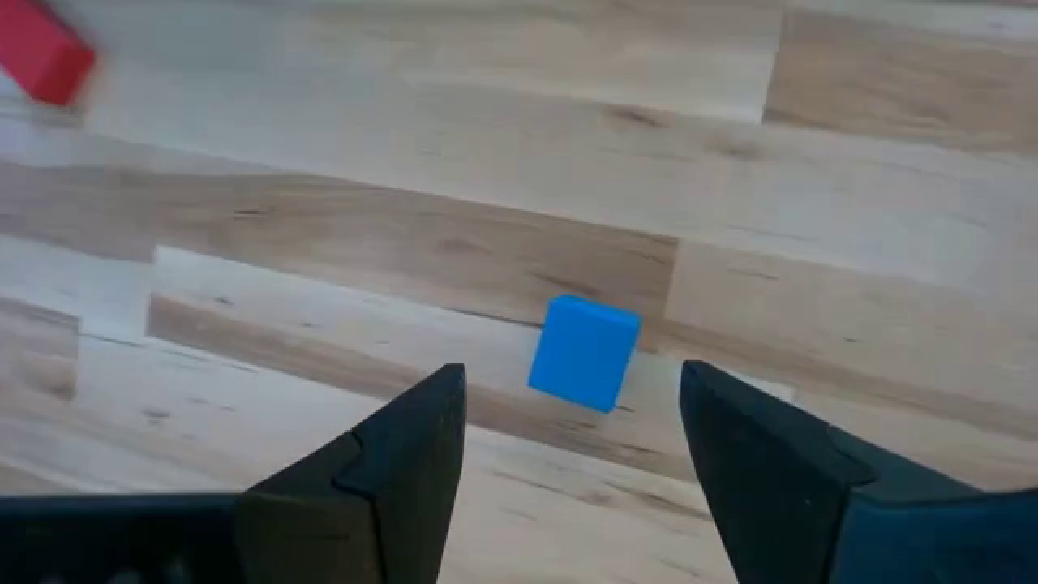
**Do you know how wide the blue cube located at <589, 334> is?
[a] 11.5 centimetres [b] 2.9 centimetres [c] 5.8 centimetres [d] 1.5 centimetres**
b

